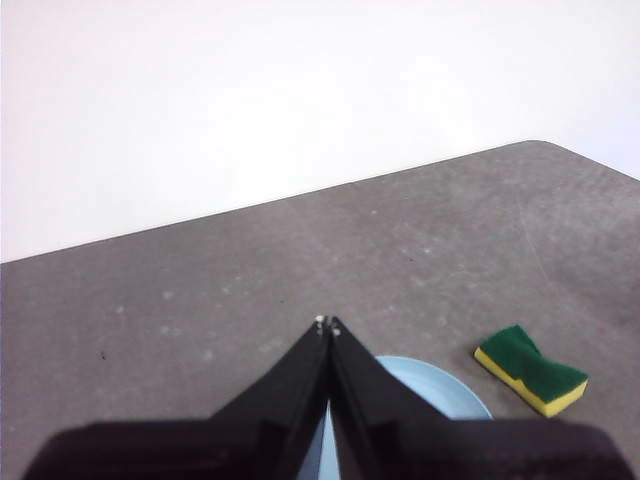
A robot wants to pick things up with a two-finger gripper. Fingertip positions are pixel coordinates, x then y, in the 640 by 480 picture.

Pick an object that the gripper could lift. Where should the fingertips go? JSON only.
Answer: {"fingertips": [[407, 401], [449, 369]]}

